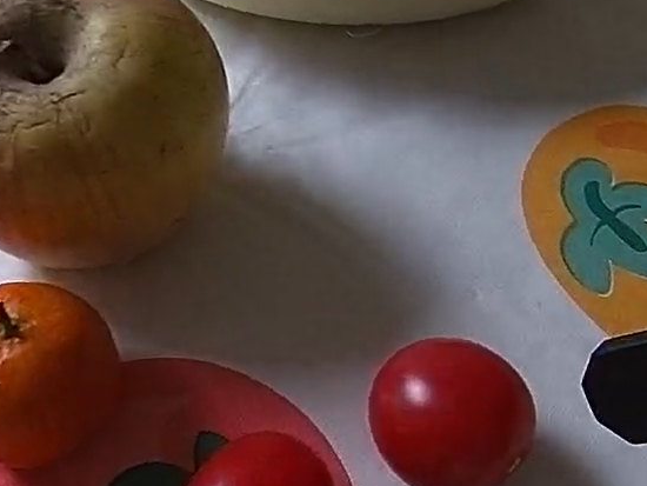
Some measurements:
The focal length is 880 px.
For the red tomato at <452, 417>, is its width over 8 cm? True or false?
False
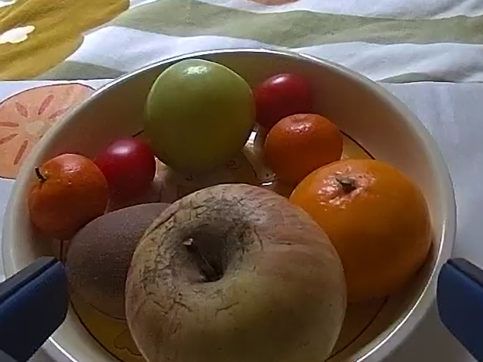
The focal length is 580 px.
For the green apple at <199, 107>, is its width over 8 cm? True or false?
False
